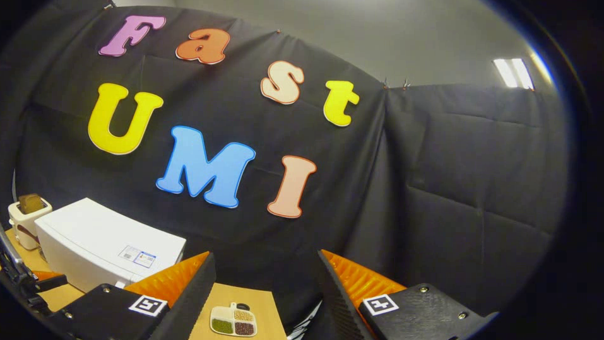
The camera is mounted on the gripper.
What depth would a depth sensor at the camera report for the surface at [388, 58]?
Roughly 113.9 centimeters
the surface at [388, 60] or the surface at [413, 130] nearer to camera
The surface at [413, 130]
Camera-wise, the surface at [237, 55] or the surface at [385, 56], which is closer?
The surface at [237, 55]
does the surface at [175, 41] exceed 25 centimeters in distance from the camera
Yes
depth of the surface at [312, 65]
Roughly 89.0 centimeters
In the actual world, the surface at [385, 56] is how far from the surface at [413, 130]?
Roughly 73.0 centimeters
